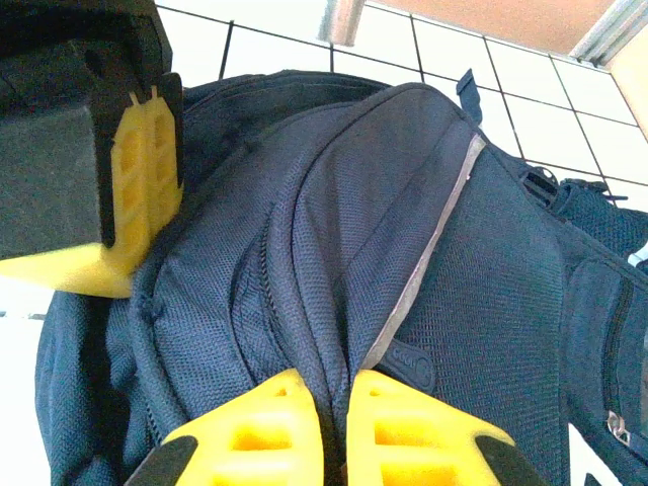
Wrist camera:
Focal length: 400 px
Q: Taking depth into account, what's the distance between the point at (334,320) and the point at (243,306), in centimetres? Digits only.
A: 3.1
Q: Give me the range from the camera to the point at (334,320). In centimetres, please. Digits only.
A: 9.6
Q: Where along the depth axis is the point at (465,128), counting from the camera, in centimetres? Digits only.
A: 22.7
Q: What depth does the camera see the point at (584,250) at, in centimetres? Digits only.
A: 28.8
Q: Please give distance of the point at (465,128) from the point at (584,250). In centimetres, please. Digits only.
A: 14.3
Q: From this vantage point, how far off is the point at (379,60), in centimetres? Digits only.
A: 41.4
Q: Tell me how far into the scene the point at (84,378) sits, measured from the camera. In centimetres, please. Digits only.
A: 12.3
